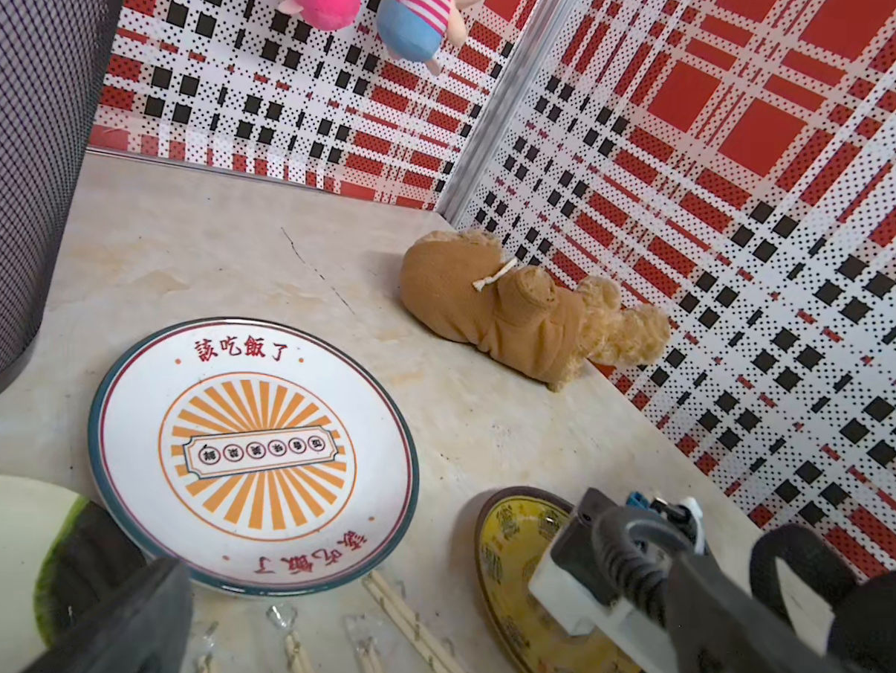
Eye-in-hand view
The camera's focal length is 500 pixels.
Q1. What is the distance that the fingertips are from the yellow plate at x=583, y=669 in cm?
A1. 28.7

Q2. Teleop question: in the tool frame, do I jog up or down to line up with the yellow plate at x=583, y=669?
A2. down

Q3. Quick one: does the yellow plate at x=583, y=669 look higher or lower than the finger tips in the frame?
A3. lower

